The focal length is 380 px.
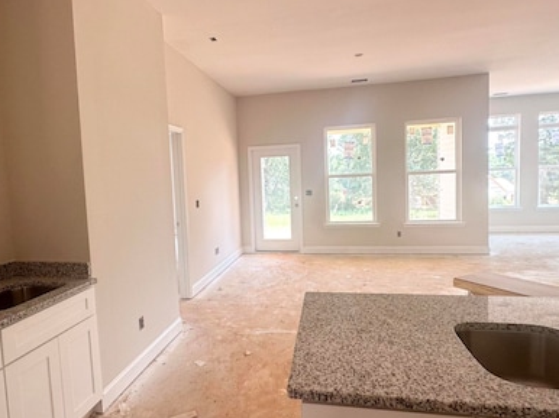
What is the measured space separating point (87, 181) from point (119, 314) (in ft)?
3.15

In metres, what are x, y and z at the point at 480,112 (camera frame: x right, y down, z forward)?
(3.16, -1.56, 6.41)

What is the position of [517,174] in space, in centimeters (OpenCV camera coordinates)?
(495, -74, 854)

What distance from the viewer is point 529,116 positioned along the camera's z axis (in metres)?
8.37

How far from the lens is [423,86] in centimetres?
659

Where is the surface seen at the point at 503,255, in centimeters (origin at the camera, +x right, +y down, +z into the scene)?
(353, 73, 649)

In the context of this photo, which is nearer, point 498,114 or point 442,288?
point 442,288

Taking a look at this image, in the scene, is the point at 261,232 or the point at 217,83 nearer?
the point at 217,83

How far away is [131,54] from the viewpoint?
2.76 meters

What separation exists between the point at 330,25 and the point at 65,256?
10.5ft

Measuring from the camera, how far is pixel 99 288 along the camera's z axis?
2321 mm

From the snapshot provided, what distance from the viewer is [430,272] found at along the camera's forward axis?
5.52 metres

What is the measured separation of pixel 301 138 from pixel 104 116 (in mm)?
4714

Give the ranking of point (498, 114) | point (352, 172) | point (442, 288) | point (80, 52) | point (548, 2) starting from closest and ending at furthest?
1. point (80, 52)
2. point (548, 2)
3. point (442, 288)
4. point (352, 172)
5. point (498, 114)

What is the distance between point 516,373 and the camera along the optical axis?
1.49 m

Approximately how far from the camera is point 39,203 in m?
2.25

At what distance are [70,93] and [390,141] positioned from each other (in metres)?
5.53

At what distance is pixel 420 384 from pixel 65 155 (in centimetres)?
216

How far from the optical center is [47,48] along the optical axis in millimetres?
2157

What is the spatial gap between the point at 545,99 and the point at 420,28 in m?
5.79

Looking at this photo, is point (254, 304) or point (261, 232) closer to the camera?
point (254, 304)

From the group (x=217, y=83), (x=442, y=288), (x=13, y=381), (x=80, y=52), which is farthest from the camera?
(x=217, y=83)

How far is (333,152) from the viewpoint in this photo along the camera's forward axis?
6.91 meters
